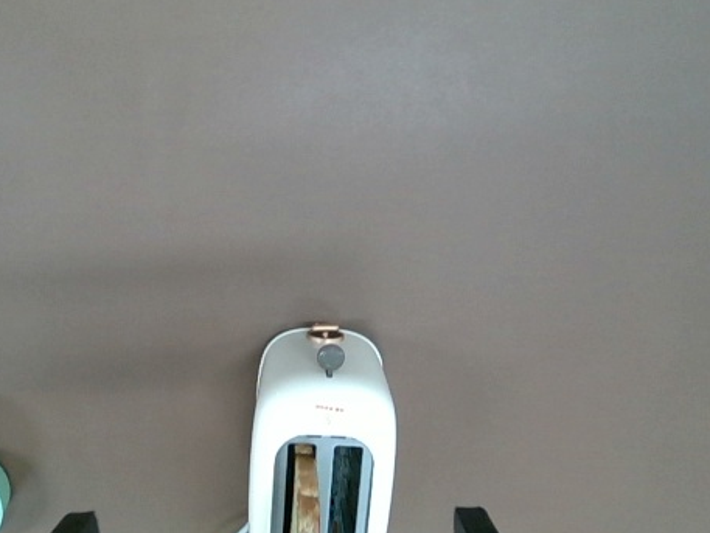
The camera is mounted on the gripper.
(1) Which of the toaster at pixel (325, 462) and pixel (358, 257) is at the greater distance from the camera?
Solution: pixel (358, 257)
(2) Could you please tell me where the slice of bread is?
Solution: In the toaster's left slot
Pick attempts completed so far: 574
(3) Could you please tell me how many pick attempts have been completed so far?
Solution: So far, 574 pick attempts have been completed.
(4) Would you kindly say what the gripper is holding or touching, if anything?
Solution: The gripper does not appear to be holding or touching anything.
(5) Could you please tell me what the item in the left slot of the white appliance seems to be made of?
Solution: Bread
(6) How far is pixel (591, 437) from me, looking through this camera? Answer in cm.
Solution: around 71.5 centimetres
